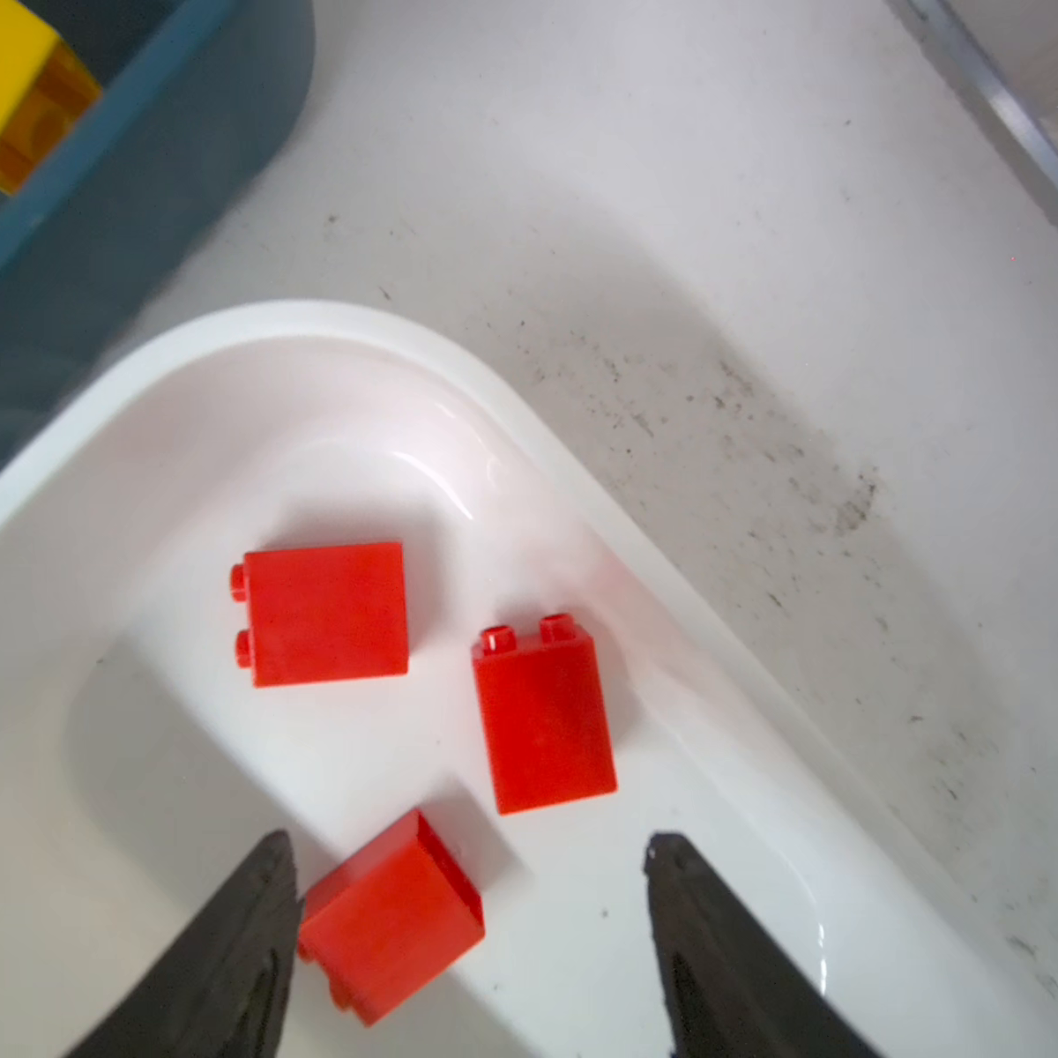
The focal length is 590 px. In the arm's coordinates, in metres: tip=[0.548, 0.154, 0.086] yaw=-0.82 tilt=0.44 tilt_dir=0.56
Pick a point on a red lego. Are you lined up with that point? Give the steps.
Red lego: pixel (387, 914)
Spot straight below the gripper: (437, 708)
Gap right in the image ≈ -0.014 m
Gap up in the image ≈ -0.046 m
Image right, in the arm's axes = (cos(yaw), sin(yaw)) = (cos(-0.82), sin(-0.82)) = (0.682, -0.731)
Image up, in the arm's axes = (-sin(yaw), cos(yaw)) = (0.731, 0.682)
Move = gap right · image right + gap up · image up = -0.014 · (0.682, -0.731) + (-0.046) · (0.731, 0.682) = (-0.043, -0.021) m
Goal = tip + move = (0.548, 0.154) + (-0.043, -0.021) = (0.505, 0.133) m
Length of the move = √((-0.043)² + (-0.021)²) = 0.048 m
Lined up (within 0.02 m)? 0.048 ≥ 0.02, so no
